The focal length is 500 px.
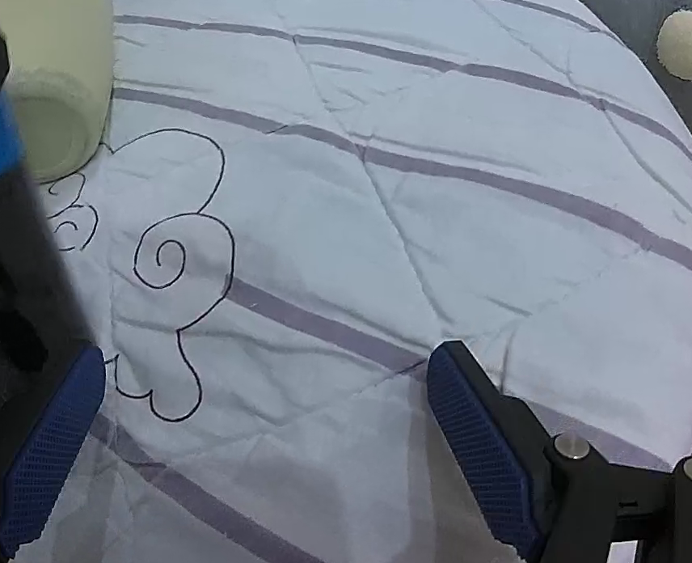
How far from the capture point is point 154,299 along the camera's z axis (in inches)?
5.96

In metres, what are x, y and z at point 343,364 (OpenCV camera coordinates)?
(0.000, 0.022, 0.134)

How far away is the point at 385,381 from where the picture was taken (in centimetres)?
13.0

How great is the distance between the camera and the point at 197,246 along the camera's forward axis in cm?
16.0

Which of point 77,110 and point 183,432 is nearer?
point 183,432

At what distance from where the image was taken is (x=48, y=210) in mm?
178

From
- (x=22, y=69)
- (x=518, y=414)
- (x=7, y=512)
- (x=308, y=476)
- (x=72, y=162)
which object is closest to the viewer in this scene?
(x=7, y=512)

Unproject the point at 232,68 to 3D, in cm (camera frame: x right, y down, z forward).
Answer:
(-5.1, -9.8, 21.0)

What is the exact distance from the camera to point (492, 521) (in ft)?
0.274

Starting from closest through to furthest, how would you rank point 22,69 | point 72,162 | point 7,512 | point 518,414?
point 7,512
point 518,414
point 22,69
point 72,162

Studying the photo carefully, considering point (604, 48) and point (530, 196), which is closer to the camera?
point (530, 196)

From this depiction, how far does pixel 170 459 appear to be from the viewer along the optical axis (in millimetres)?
124

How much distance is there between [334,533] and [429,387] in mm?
43

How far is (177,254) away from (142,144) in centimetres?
6.5

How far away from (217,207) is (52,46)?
0.323 ft

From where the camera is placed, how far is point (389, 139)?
17.5 cm

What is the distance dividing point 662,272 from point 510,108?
8.4cm

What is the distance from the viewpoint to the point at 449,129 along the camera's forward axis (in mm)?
174

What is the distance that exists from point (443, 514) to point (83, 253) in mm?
147

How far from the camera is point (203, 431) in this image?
5.02 inches

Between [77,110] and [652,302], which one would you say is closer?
[652,302]

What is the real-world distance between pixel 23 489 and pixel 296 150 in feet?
0.476

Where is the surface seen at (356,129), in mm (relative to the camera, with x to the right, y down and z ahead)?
(5, -56, 180)
